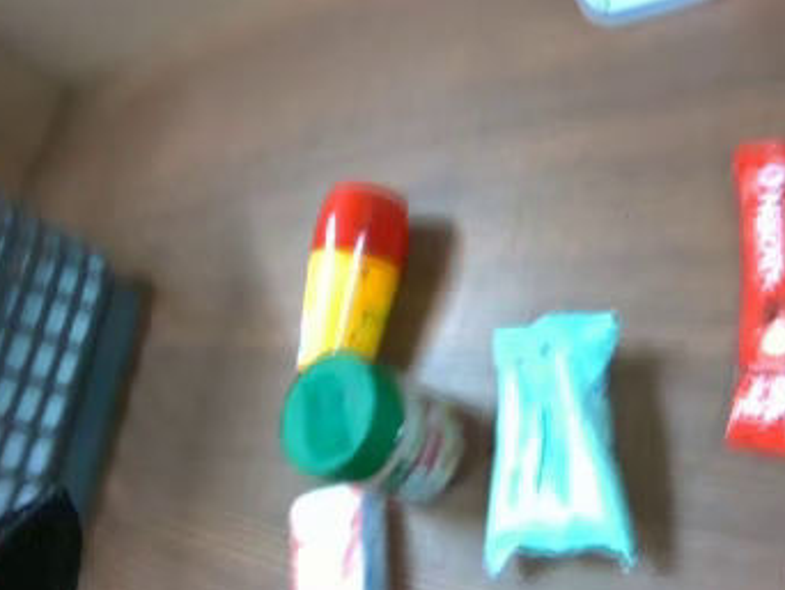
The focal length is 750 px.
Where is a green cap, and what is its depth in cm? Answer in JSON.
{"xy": [345, 405], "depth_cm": 37.0}
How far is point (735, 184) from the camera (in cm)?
38.9
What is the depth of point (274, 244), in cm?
60.4
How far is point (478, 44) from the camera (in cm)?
55.5
